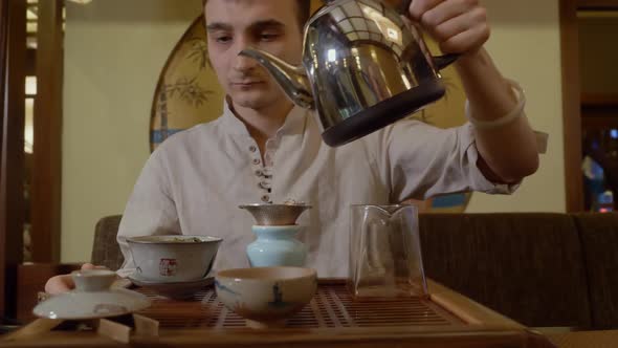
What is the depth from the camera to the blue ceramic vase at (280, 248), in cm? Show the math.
Edge pixels: (246, 250), (306, 250)
Real size across the line of sight ≈ 8.6 cm
Size in pixels = 306 - 246 = 60 px
Focal length ≈ 530 px
Depth = focal length * real size / size in pixels = 530 * 8.6 / 60 = 76.0 cm
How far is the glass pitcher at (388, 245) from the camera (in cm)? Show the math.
Edge pixels: (390, 204), (390, 298)
Real size across the line of sight ≈ 13.8 cm
Size in pixels = 298 - 204 = 94 px
Depth = focal length * real size / size in pixels = 530 * 13.8 / 94 = 77.8 cm
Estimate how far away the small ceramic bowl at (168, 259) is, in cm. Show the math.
Edge pixels: (127, 244), (222, 240)
Real size across the line of sight ≈ 11.6 cm
Size in pixels = sqrt((222 - 127)^2 + (244 - 240)^2) = 95 px
Depth = focal length * real size / size in pixels = 530 * 11.6 / 95 = 64.7 cm
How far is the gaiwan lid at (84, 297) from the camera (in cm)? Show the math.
Edge pixels: (32, 311), (150, 299)
Real size across the line of sight ≈ 11.3 cm
Size in pixels = sqrt((150 - 32)^2 + (311 - 299)^2) = 119 px
Depth = focal length * real size / size in pixels = 530 * 11.3 / 119 = 50.3 cm
